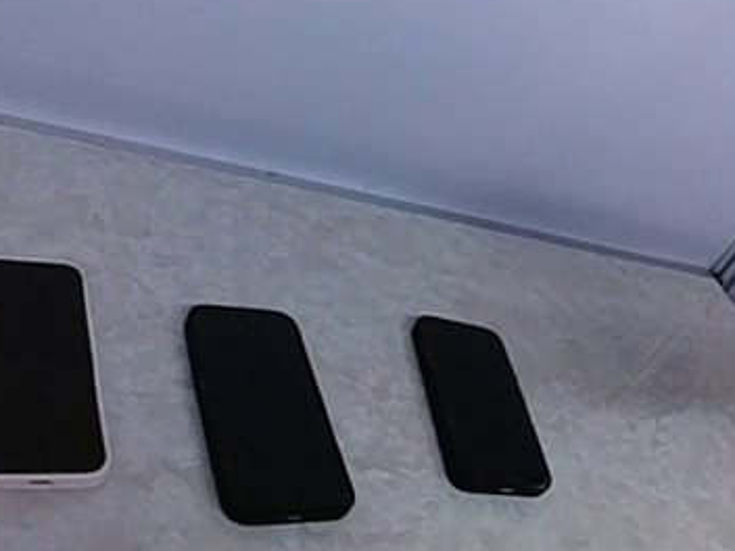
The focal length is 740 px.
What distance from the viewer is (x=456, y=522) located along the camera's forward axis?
1.405 feet

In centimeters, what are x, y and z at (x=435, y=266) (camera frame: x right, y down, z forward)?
(5.8, -0.8, 63.1)

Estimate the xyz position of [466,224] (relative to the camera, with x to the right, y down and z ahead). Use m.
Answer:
(0.100, -0.052, 0.740)

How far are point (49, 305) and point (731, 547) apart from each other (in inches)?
20.36

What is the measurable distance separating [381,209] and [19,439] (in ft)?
1.31

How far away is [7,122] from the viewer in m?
0.54

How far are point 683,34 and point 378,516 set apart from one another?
54.8cm

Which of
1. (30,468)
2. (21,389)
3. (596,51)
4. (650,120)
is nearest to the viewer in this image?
(30,468)

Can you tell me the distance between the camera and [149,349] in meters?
0.43

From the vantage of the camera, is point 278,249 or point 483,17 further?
point 483,17

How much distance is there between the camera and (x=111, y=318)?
43.4 cm

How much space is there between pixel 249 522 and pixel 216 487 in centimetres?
2.7

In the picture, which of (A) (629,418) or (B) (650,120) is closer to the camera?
(A) (629,418)

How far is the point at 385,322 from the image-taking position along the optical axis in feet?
1.79

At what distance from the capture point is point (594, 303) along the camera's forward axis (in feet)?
2.31

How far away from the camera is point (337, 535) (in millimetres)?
389

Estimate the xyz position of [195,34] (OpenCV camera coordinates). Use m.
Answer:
(-0.139, -0.186, 0.549)

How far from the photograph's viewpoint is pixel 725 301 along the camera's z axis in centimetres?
85.3

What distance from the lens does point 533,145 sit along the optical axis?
2.339 feet

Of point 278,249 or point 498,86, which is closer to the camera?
point 278,249

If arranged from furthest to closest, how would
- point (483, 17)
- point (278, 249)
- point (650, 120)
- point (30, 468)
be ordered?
1. point (650, 120)
2. point (483, 17)
3. point (278, 249)
4. point (30, 468)

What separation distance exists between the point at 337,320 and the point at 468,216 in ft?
0.92

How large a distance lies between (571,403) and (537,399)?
0.03 m
